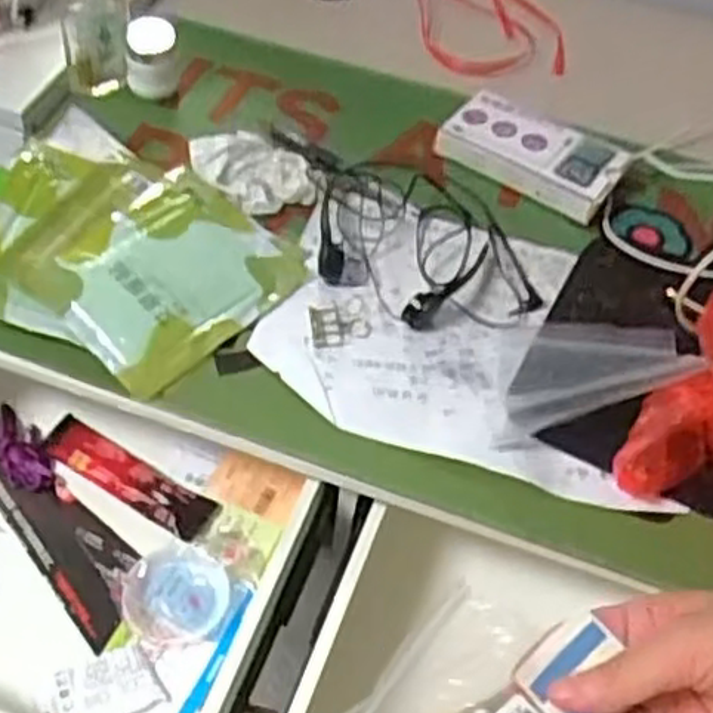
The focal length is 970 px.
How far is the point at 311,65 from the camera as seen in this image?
2.881ft

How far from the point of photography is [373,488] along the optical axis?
59.9 centimetres

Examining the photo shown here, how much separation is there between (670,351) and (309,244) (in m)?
0.261

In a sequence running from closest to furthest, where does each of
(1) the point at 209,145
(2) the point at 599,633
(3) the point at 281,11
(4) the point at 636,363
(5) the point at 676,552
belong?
(2) the point at 599,633
(5) the point at 676,552
(4) the point at 636,363
(1) the point at 209,145
(3) the point at 281,11

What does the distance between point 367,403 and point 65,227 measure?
24.2cm

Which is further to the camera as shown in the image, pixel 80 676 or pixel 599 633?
pixel 80 676

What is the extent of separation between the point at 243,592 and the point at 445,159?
375 mm

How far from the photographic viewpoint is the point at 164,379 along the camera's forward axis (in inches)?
24.49

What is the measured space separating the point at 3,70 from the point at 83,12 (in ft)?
0.300

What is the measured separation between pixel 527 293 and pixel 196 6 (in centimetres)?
47.5

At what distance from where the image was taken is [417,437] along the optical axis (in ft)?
2.015

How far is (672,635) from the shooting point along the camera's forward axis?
0.341 meters

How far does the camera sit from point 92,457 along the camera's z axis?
70.6cm

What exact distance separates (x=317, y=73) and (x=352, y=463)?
0.422m

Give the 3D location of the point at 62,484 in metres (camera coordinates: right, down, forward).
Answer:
(-0.218, 0.095, 0.698)

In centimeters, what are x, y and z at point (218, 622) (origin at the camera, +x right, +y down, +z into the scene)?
(-9.4, 18.0, 63.7)

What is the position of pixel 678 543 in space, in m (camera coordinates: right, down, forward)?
(0.191, 0.113, 0.585)

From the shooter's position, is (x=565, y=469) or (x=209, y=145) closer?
(x=565, y=469)

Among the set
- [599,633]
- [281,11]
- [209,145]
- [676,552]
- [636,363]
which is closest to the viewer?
[599,633]

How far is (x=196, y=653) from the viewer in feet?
2.038

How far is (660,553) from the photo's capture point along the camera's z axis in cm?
58.1

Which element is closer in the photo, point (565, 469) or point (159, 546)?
point (565, 469)

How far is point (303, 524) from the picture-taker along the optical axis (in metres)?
0.621
